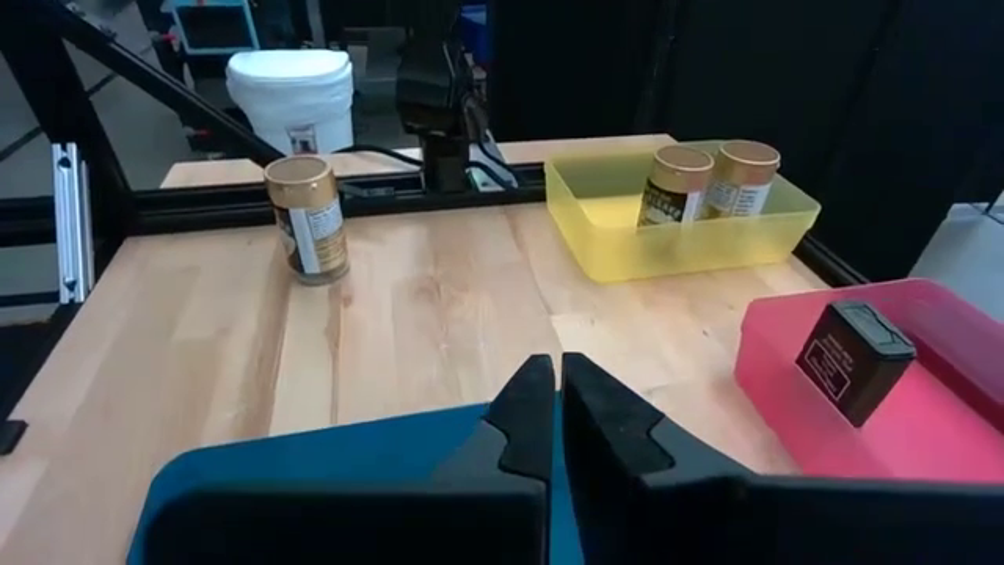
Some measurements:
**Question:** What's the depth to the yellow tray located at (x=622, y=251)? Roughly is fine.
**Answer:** Around 49 cm.

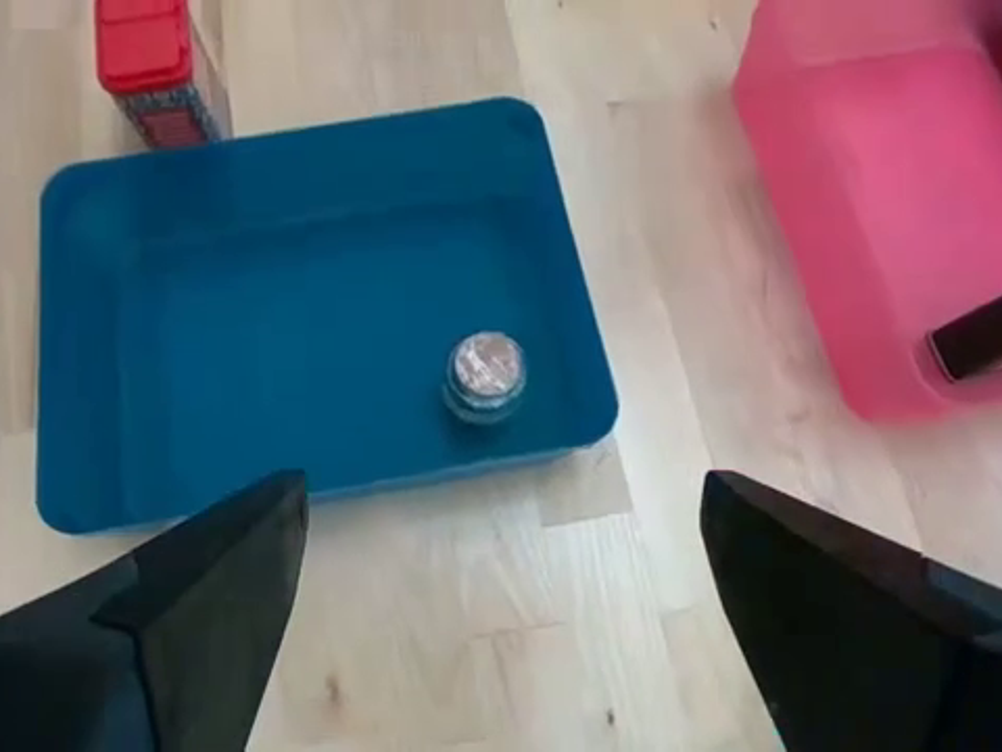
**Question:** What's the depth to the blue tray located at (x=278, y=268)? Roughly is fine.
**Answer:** Around 39 cm.

